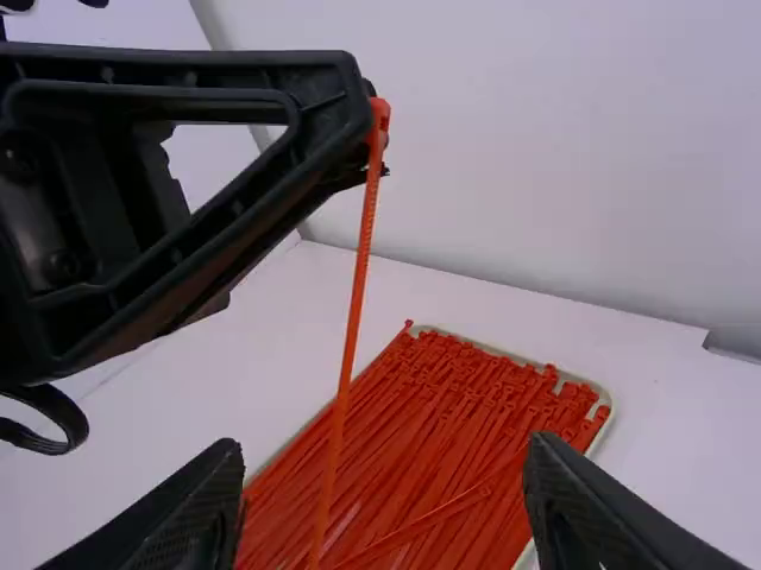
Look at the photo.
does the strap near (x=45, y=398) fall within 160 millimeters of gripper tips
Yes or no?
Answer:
yes
